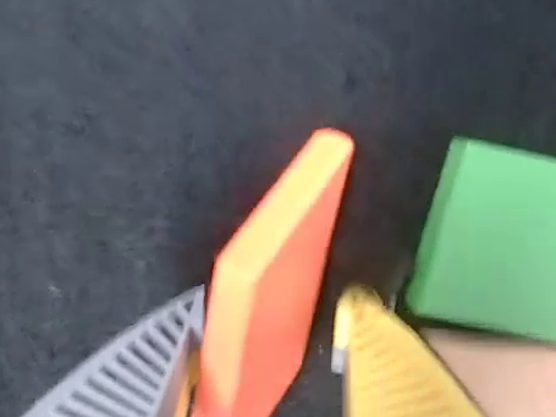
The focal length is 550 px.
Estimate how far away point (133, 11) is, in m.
0.112
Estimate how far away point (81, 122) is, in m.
0.117
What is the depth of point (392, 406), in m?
0.090
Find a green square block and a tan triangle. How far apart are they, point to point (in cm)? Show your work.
Green square block: at (523, 230), depth ≈ 10.3 cm
Tan triangle: at (526, 385), depth ≈ 11.1 cm
Gap in the image plane ≈ 3.1 cm
Depth gap = 11.1 - 10.3 = 0.8 cm
Total distance = sqrt(gap in the image plane^2 + depth gap^2) = sqrt(3.1^2 + 0.8^2) = 3.2 cm
